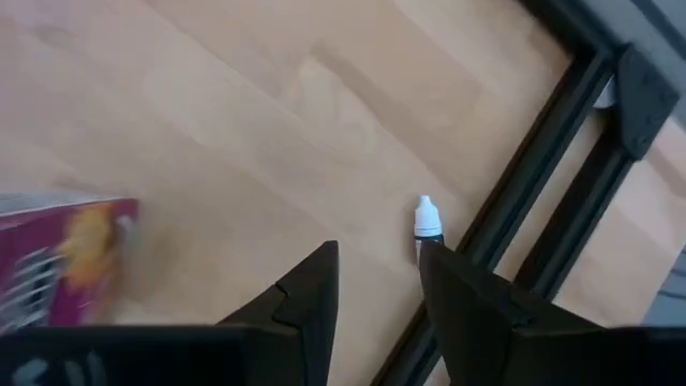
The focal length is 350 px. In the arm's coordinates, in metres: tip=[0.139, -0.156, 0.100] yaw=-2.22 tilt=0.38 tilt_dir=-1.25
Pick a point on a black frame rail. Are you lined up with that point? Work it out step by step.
Black frame rail: at (606, 59)
Where the gripper would land: (321, 216)
Error right in the picture ≈ 0.200 m
Error up in the picture ≈ 0.108 m
Picture right, in the arm's axes = (cos(yaw), sin(yaw)) = (cos(-2.22), sin(-2.22)) = (-0.605, -0.797)
Picture up, in the arm's axes = (-sin(yaw), cos(yaw)) = (0.797, -0.605)
Move = error right × picture right + error up × picture up = 0.200 × (-0.605, -0.797) + 0.108 × (0.797, -0.605) = (-0.035, -0.225) m
Goal = tip + move = (0.139, -0.156) + (-0.035, -0.225) = (0.104, -0.381) m
Distance to move = √((-0.035)² + (-0.225)²) = 0.228 m
Lined up (within 0.02 m)? 0.228 ≥ 0.02, so no
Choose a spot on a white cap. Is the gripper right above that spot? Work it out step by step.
White cap: at (427, 219)
Where the gripper would land: (321, 216)
Error right in the picture ≈ 0.070 m
Error up in the picture ≈ -0.003 m
Picture right, in the arm's axes = (cos(yaw), sin(yaw)) = (cos(-2.22), sin(-2.22)) = (-0.605, -0.797)
Picture up, in the arm's axes = (-sin(yaw), cos(yaw)) = (0.797, -0.605)
Move = error right × picture right + error up × picture up = 0.070 × (-0.605, -0.797) + (-0.003) × (0.797, -0.605) = (-0.045, -0.054) m
Goal = tip + move = (0.139, -0.156) + (-0.045, -0.054) = (0.094, -0.210) m
Distance to move = √((-0.045)² + (-0.054)²) = 0.070 m
Lined up (within 0.02 m)? 0.070 ≥ 0.02, so no
